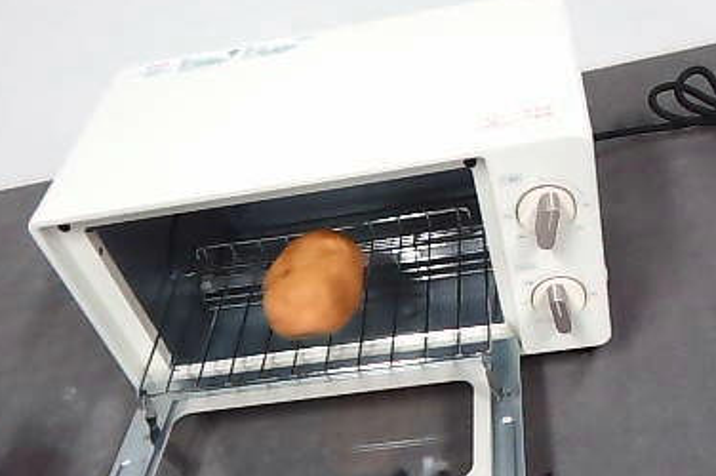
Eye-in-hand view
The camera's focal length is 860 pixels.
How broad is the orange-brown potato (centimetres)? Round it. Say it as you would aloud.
Seven centimetres
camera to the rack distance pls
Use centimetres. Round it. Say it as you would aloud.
Sixty-five centimetres
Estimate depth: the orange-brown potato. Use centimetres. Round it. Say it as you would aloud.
Fifty-seven centimetres
